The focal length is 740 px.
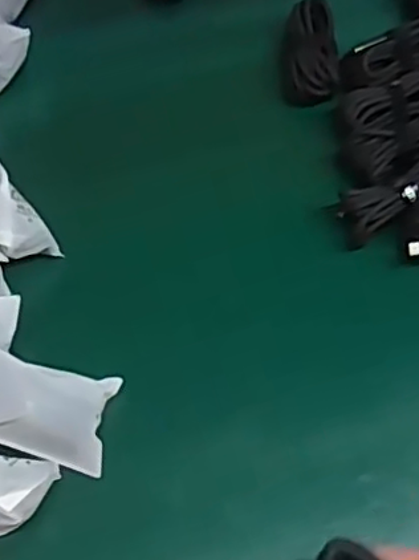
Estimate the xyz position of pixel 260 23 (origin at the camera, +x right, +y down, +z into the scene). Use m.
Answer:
(0.038, -0.189, 0.578)

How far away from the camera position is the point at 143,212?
50.2cm

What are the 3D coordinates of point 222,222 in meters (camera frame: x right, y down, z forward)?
(0.008, -0.037, 0.494)

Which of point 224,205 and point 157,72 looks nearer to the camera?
point 224,205

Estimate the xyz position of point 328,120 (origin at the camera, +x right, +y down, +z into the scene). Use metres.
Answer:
(0.082, -0.109, 0.529)

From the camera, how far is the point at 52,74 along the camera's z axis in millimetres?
554

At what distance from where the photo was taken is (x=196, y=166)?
0.519 metres

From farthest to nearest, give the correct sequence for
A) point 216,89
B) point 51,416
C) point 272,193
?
point 216,89, point 272,193, point 51,416

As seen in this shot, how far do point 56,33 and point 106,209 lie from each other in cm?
15.6

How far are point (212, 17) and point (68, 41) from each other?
0.357 feet

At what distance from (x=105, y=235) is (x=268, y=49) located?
0.628 ft

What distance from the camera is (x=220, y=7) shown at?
586 millimetres

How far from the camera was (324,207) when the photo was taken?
488 mm

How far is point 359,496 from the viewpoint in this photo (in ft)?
1.318

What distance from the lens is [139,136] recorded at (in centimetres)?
53.5

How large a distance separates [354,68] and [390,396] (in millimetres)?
233

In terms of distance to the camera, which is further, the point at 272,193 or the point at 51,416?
the point at 272,193

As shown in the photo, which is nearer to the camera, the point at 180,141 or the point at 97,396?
the point at 97,396

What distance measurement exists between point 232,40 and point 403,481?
343 millimetres

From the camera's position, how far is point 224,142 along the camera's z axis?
0.528 m

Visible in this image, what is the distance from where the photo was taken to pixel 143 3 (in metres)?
0.585

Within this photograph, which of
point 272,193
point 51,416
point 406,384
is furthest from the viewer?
point 272,193

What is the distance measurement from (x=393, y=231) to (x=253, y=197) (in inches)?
3.67
